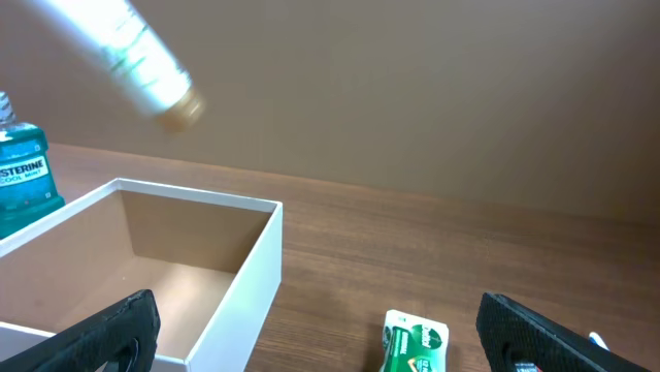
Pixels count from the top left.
Could you estimate how far the box at (182,242) is from the fingertips of the gripper? Roughly is fine.

Approx. 329 millimeters

